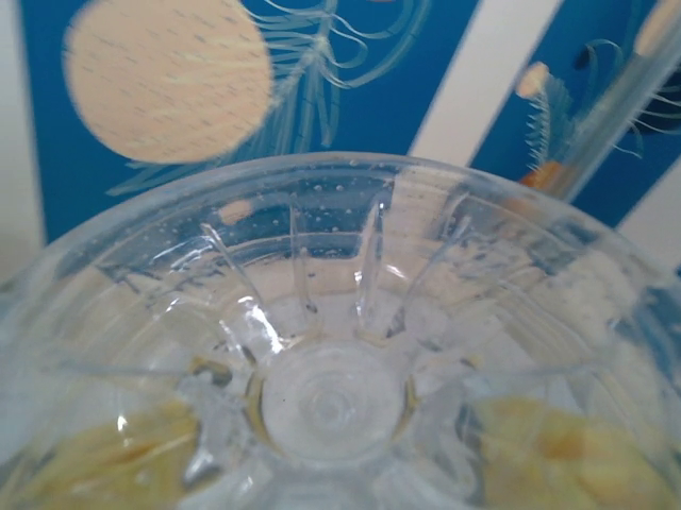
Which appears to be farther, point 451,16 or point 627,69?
point 627,69

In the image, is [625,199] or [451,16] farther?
[625,199]

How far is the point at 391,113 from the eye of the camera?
50.4cm

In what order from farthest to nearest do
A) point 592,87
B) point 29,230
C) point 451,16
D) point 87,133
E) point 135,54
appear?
point 592,87 > point 451,16 > point 29,230 > point 87,133 > point 135,54

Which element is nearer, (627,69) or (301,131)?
(301,131)

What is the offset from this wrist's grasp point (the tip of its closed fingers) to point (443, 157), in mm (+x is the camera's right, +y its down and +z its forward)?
(146, -175, 511)

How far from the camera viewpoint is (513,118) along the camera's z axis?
0.62 meters

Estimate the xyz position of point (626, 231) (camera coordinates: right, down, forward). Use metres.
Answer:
(0.495, -0.040, 0.720)

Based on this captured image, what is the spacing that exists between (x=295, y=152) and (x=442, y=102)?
0.665 ft

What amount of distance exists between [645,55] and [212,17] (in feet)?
2.18

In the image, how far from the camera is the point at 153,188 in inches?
16.81

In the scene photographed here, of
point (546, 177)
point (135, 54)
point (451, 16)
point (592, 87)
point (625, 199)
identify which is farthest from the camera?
point (546, 177)

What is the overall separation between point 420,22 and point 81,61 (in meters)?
0.33

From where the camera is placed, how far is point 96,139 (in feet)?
1.21

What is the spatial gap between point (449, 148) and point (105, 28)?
0.44 metres

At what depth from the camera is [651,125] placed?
678mm

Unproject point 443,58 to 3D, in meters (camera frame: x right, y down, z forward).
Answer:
(0.119, -0.228, 0.485)

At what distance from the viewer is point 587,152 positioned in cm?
74.7

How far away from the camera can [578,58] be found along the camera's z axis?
0.59 m

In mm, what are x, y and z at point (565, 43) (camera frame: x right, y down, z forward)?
(305, -287, 562)

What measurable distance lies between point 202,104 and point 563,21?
1.535ft

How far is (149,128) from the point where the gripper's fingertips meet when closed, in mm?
375

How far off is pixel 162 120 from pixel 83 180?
0.305 feet

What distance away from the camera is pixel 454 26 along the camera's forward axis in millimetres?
463

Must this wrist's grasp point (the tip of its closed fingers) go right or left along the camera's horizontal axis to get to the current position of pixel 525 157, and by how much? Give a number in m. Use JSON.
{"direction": "right", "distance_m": 0.307}

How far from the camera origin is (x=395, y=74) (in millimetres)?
471
